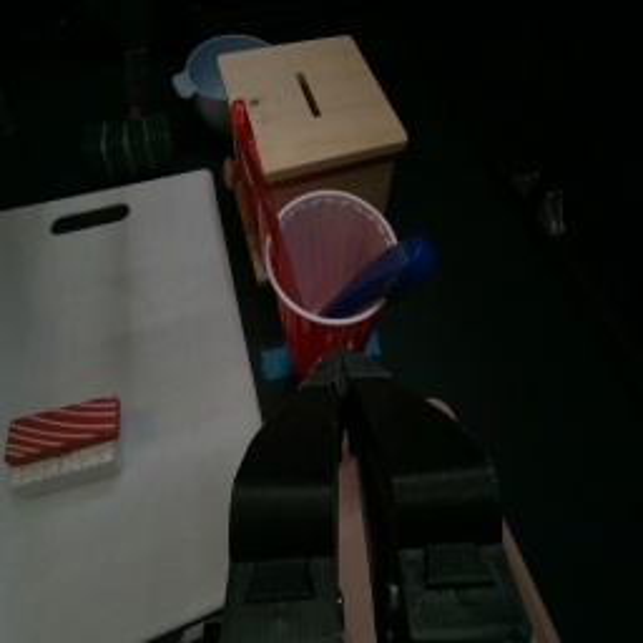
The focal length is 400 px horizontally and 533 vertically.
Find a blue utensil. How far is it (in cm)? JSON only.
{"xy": [408, 264], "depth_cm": 22.3}
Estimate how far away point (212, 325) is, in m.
0.374
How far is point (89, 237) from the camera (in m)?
0.413
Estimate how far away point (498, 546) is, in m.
0.072
